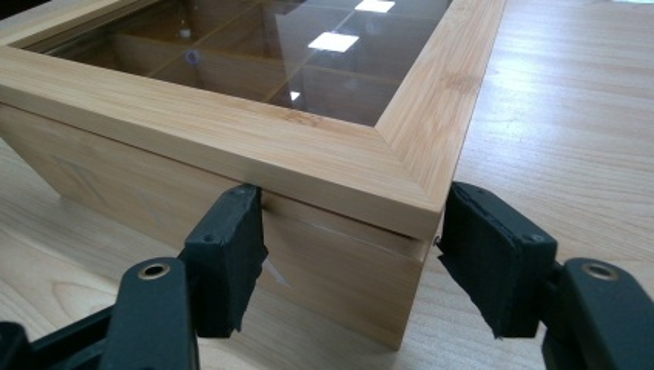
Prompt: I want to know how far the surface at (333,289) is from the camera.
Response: 11.5cm or so.

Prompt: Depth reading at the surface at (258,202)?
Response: 8.3cm from the camera.

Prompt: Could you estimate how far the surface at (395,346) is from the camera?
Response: I'd estimate 13.8cm.

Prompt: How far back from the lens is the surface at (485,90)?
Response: It's roughly 26.3cm from the lens.

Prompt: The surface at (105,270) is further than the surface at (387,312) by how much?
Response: Around 7.3cm deeper.

